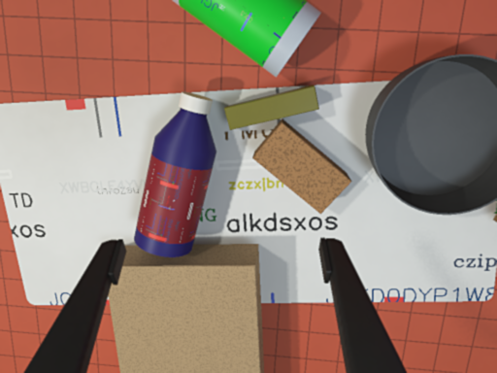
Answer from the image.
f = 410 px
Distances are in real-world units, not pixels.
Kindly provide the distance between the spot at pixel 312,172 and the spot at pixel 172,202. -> 136 millimetres
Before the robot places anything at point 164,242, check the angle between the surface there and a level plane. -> 12°
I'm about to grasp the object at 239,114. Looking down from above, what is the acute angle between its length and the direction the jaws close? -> 13°
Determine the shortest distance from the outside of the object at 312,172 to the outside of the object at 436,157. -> 23 millimetres
